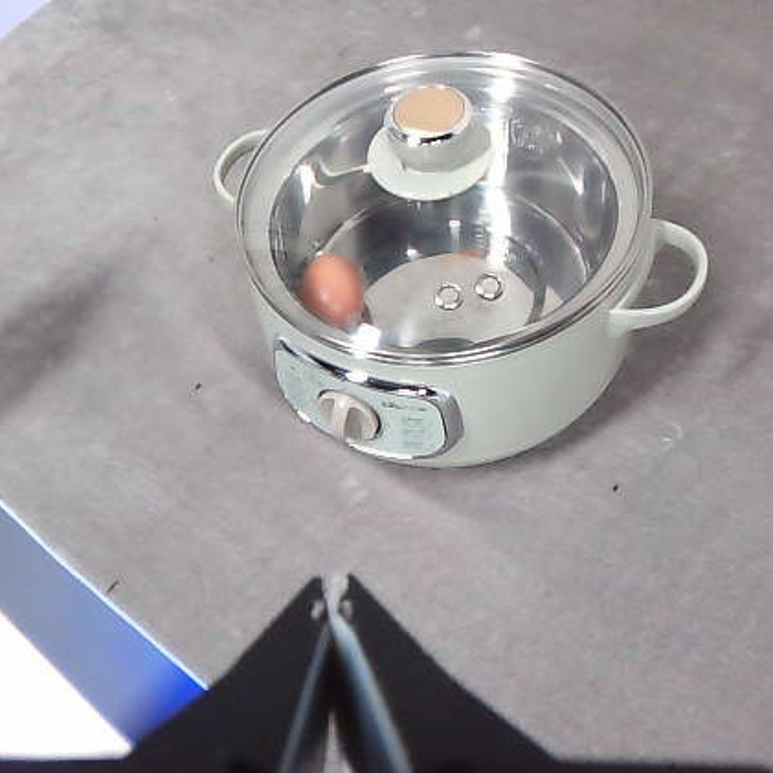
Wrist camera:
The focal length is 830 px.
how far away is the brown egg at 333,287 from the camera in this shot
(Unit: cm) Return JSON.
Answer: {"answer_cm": 57.0}
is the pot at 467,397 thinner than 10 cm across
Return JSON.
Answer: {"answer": false}
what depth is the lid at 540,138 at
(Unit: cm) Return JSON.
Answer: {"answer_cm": 51.8}
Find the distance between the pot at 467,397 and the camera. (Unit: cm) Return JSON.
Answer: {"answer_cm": 45.0}
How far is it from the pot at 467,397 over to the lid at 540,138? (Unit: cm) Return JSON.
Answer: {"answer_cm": 18.7}
